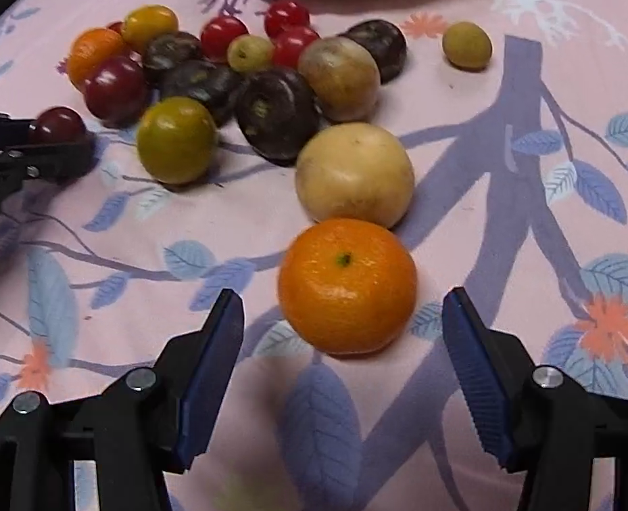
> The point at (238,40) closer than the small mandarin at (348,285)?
no
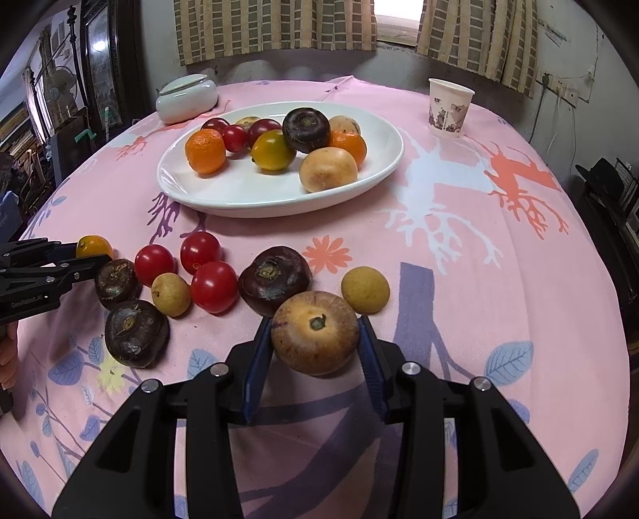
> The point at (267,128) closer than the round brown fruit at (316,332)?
no
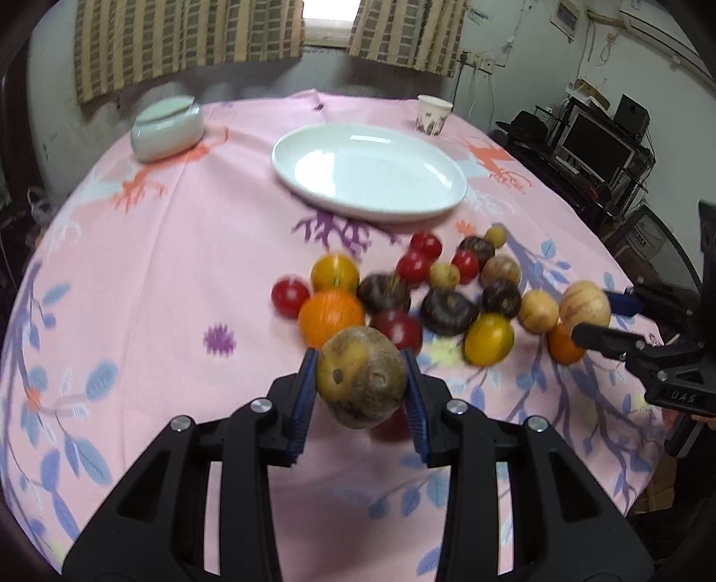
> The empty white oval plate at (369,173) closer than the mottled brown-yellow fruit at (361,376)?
no
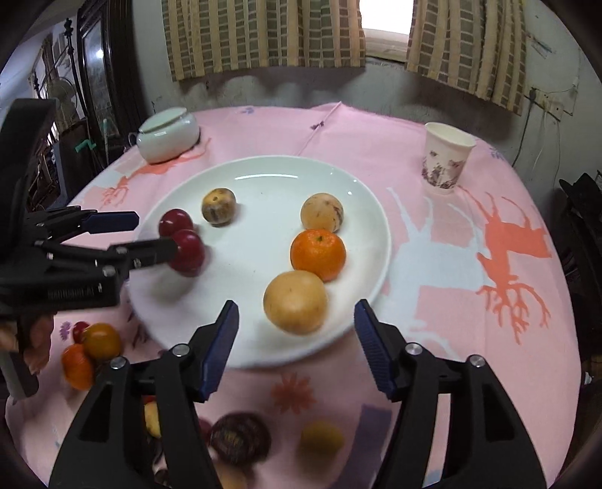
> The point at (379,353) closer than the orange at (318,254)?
yes
